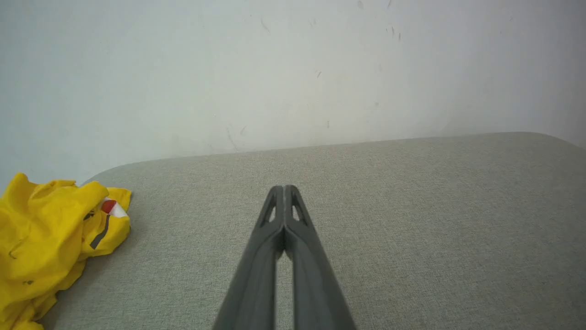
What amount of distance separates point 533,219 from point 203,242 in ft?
1.360

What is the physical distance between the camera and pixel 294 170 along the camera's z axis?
39.1 cm

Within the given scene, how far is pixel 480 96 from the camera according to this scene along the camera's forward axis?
588mm

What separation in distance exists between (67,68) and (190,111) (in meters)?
0.275

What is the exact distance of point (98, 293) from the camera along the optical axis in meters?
0.226

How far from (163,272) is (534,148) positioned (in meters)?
0.698

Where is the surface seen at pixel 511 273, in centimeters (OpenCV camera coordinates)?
(22.5, 11.6, 21.8)

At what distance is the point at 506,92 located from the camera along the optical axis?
1.927ft

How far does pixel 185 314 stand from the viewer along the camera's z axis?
0.674ft

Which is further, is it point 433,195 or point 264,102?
point 264,102

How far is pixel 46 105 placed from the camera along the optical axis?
516mm

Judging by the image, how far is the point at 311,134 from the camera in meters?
0.616

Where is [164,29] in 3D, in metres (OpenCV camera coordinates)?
(-0.261, -0.269, 0.455)

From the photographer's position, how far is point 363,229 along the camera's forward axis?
0.883 feet

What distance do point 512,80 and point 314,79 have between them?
536 millimetres

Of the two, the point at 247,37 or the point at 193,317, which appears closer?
the point at 193,317

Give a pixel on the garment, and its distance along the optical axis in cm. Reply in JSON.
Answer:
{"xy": [51, 243], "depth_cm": 21.0}
